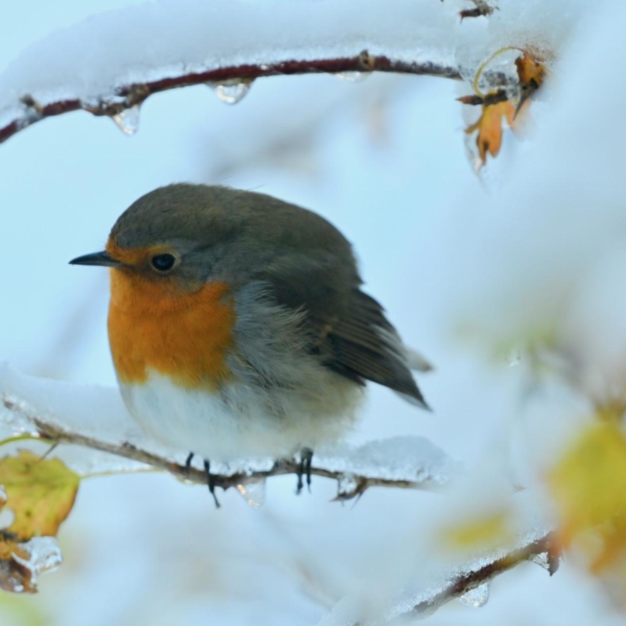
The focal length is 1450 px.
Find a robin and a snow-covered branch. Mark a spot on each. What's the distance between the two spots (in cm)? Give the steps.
Robin: pixel (240, 325), depth ≈ 48.3 cm
Snow-covered branch: pixel (135, 447), depth ≈ 45.0 cm
Offset in the image plane ≈ 5.1 cm
Depth offset = 48.3 - 45.0 = 3.3 cm
Total distance = √(offset in the image plane² + depth offset²) = √(5.1² + 3.3²) = 6.1 cm
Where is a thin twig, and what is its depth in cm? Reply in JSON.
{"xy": [154, 87], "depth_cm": 37.9}
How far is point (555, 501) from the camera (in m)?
0.300
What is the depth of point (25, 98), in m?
0.387
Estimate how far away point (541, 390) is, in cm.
32.8
